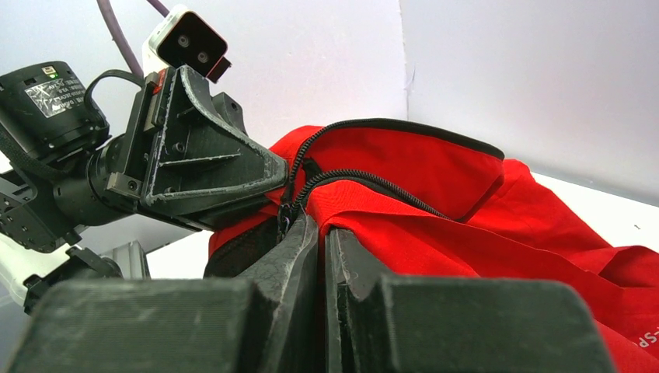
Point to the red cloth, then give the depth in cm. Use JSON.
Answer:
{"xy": [435, 225], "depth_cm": 14.9}

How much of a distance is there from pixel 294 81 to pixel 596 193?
0.623 m

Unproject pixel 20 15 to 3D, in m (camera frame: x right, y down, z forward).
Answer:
(-0.468, -0.259, 0.509)

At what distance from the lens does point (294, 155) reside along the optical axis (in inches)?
7.02

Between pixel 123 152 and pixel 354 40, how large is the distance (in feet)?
2.334

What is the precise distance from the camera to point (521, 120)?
66.9cm

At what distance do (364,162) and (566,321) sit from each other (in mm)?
162

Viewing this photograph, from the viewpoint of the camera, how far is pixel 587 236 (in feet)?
1.404

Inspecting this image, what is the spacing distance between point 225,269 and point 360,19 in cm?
75.7

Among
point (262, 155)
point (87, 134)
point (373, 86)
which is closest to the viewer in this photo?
point (262, 155)

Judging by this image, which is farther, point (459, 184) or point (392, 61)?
point (392, 61)

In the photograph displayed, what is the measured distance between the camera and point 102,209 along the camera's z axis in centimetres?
25.2

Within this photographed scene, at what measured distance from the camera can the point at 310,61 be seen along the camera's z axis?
767 millimetres

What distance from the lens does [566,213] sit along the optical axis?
1.476 ft

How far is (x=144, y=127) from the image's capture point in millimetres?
214

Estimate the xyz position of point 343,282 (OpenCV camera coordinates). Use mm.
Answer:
(4, 23, 78)

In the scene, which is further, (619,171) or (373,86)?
(373,86)

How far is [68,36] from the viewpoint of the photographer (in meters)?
0.544
